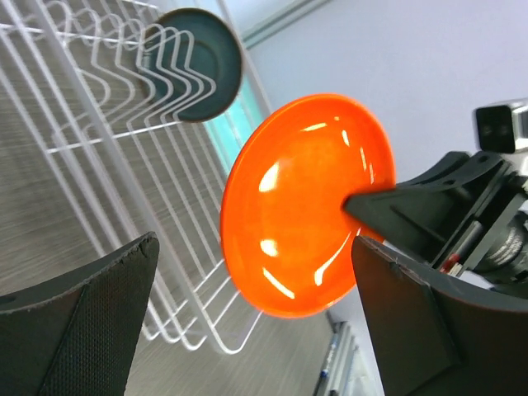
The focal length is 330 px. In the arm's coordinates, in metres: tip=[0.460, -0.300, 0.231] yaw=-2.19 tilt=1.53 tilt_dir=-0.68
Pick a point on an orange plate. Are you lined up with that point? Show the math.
Orange plate: pixel (319, 150)
Going straight down, the gripper lands at: (32, 314)
Offset right in the picture ≈ 0.044 m
Offset up in the picture ≈ 0.080 m
Picture right, in the arm's axes = (cos(yaw), sin(yaw)) = (cos(-2.19), sin(-2.19)) = (-0.580, -0.814)
Picture up, in the arm's axes = (-sin(yaw), cos(yaw)) = (0.814, -0.580)
Move = offset right × picture right + offset up × picture up = 0.044 × (-0.580, -0.814) + 0.080 × (0.814, -0.580) = (0.040, -0.082) m
New position = tip + move = (0.460, -0.300) + (0.040, -0.082) = (0.500, -0.382) m
Length of the move = √(0.040² + (-0.082)²) = 0.091 m
Lined up (within 0.02 m)? 0.091 ≥ 0.02, so no
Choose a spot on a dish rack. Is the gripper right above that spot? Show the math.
Dish rack: pixel (109, 176)
Going straight down, the gripper lands at: (32, 314)
Offset right in the picture ≈ 0.018 m
Offset up in the picture ≈ 0.145 m
Picture right, in the arm's axes = (cos(yaw), sin(yaw)) = (cos(-2.19), sin(-2.19)) = (-0.580, -0.814)
Picture up, in the arm's axes = (-sin(yaw), cos(yaw)) = (0.814, -0.580)
Move = offset right × picture right + offset up × picture up = 0.018 × (-0.580, -0.814) + 0.145 × (0.814, -0.580) = (0.108, -0.099) m
New position = tip + move = (0.460, -0.300) + (0.108, -0.099) = (0.568, -0.399) m
Length of the move = √(0.108² + (-0.099)²) = 0.147 m
Lined up (within 0.02 m)? 0.147 ≥ 0.02, so no
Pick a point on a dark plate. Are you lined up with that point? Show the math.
Dark plate: pixel (215, 57)
Going straight down, the gripper lands at: (32, 314)
Offset right in the picture ≈ 0.051 m
Offset up in the picture ≈ 0.320 m
Picture right, in the arm's axes = (cos(yaw), sin(yaw)) = (cos(-2.19), sin(-2.19)) = (-0.580, -0.814)
Picture up, in the arm's axes = (-sin(yaw), cos(yaw)) = (0.814, -0.580)
Move = offset right × picture right + offset up × picture up = 0.051 × (-0.580, -0.814) + 0.320 × (0.814, -0.580) = (0.231, -0.227) m
New position = tip + move = (0.460, -0.300) + (0.231, -0.227) = (0.691, -0.527) m
Length of the move = √(0.231² + (-0.227)²) = 0.324 m
Lined up (within 0.02 m)? 0.324 ≥ 0.02, so no
